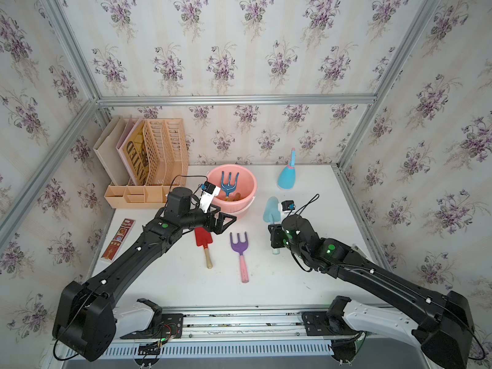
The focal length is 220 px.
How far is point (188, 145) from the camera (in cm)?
118.0
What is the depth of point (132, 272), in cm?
56.6
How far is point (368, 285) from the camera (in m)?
0.480
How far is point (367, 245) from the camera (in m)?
0.949
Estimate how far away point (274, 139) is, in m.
1.163
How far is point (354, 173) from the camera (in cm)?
118.9
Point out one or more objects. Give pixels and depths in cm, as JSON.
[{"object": "beige folder", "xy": [105, 148], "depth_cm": 86.9}, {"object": "purple fork pink handle", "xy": [239, 247], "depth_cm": 91.5}, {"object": "aluminium frame", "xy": [360, 205], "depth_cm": 112.8}, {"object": "yellow vintage magazine", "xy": [135, 152], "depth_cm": 96.9}]
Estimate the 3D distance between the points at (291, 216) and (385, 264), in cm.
63.2
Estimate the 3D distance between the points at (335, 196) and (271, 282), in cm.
54.7
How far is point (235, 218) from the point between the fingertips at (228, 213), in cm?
5.1
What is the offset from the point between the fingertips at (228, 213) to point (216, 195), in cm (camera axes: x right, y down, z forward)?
-3.9, -6.7, -6.6
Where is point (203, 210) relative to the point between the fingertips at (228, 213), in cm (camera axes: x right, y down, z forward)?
-7.8, -1.8, -7.2
